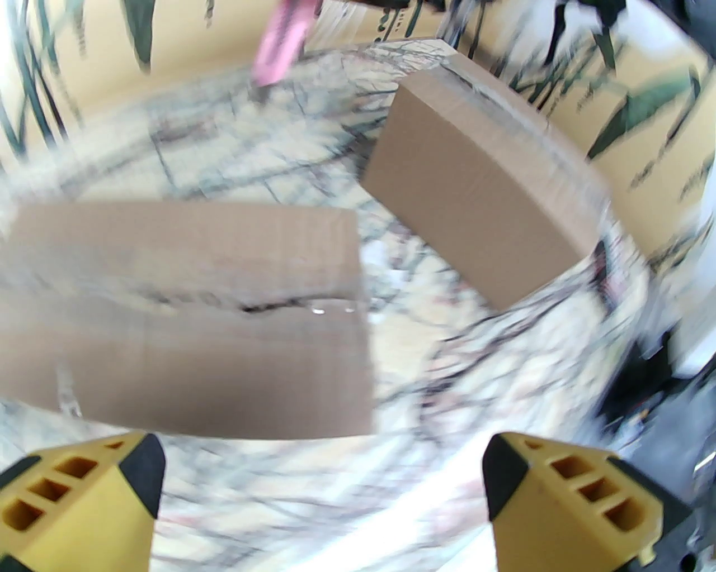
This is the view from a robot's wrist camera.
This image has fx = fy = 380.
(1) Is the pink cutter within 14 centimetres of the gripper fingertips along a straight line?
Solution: No
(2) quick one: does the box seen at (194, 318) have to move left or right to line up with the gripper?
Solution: Right
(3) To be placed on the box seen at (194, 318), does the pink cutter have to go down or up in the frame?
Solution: Down
